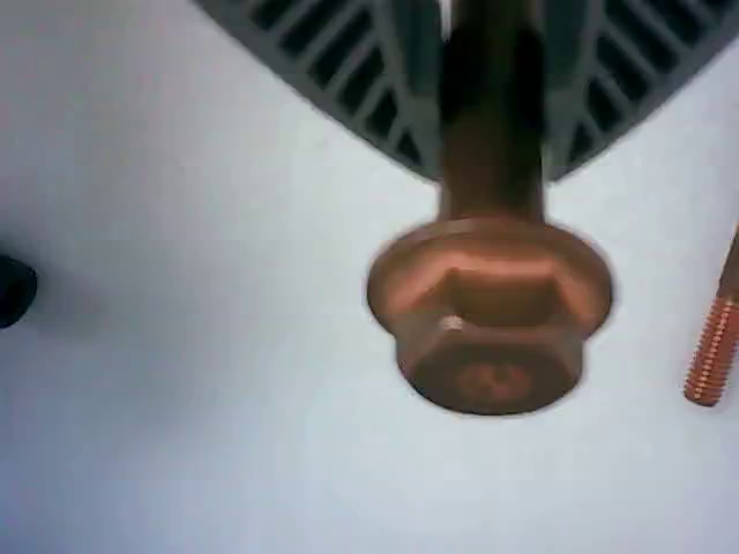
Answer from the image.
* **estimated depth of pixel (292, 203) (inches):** 11
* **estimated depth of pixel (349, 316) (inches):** 11
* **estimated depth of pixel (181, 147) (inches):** 11
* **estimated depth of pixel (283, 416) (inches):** 11
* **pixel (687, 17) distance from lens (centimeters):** 6
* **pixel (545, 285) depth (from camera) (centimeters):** 6
